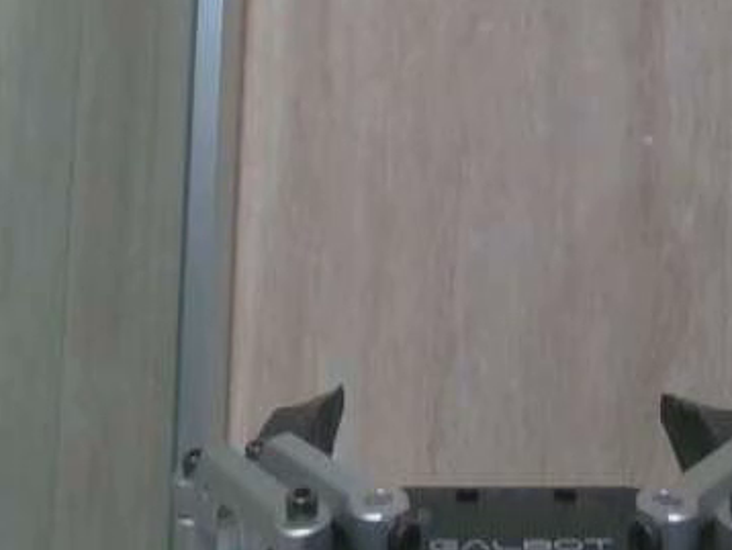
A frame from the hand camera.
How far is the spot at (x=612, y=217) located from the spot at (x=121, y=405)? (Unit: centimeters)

43.3 cm.

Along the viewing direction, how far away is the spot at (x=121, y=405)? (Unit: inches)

23.4 in.

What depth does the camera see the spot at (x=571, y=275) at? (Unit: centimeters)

56.4 cm.

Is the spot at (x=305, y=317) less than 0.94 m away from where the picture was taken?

Yes.

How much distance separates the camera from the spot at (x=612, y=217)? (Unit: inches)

22.0 in.

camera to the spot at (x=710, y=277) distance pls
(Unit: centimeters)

53.9 cm.

